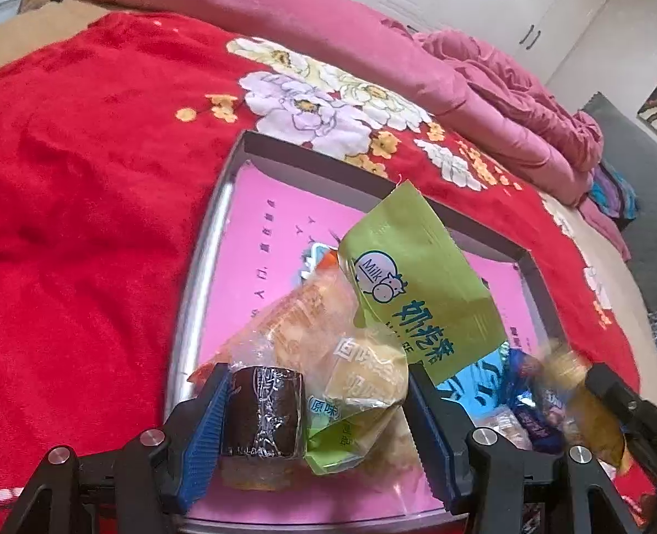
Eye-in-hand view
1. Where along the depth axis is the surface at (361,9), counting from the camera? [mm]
566 mm
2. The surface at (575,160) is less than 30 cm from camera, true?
No
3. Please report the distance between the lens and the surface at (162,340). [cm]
13.5 cm
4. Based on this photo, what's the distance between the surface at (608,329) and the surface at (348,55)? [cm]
59.1 cm
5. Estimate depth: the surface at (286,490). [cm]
11.9 cm
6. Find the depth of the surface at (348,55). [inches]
18.9 in
